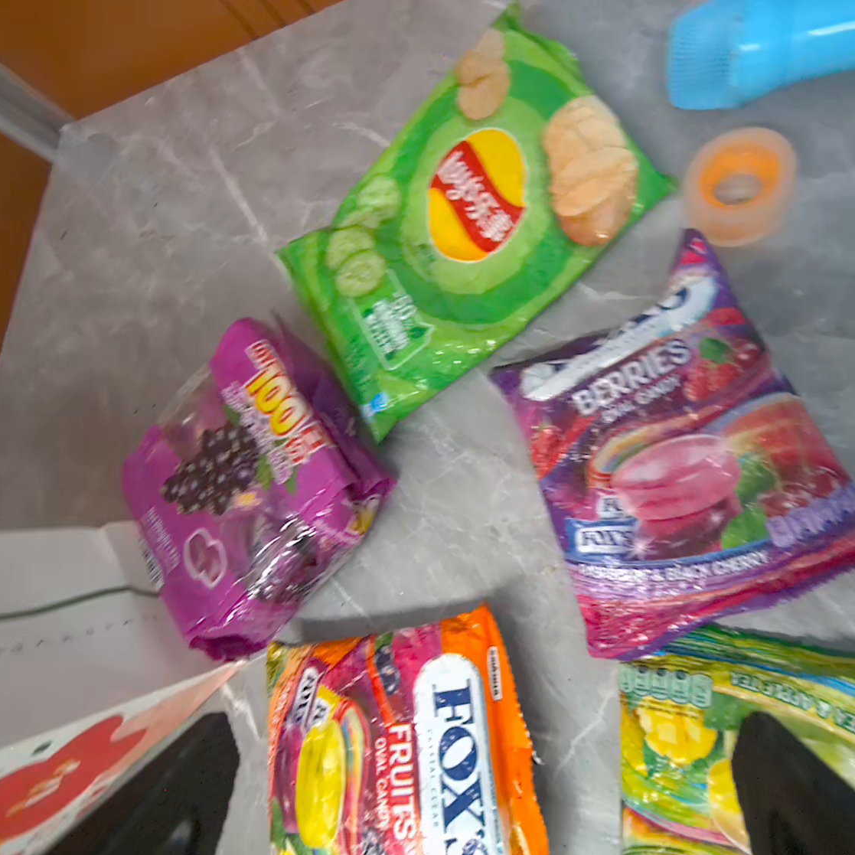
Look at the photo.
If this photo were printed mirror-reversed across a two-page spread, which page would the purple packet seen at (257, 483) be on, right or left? right
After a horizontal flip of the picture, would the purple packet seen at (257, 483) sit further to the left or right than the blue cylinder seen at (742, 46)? right
